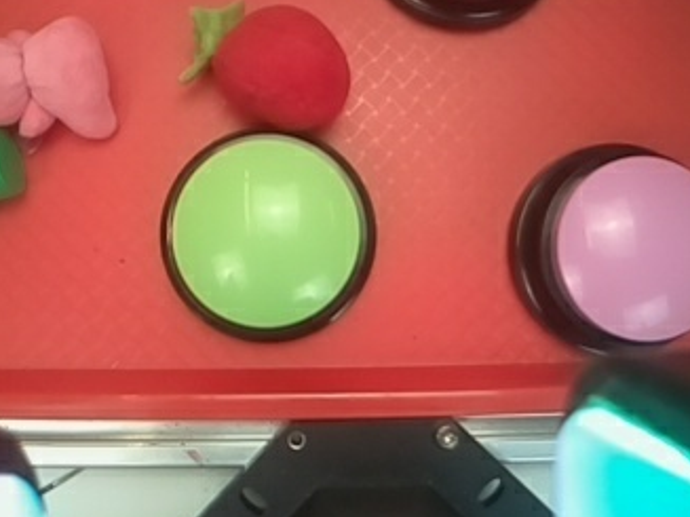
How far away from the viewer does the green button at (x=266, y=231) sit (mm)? 262
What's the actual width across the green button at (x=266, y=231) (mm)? 80
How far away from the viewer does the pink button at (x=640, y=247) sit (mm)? 260
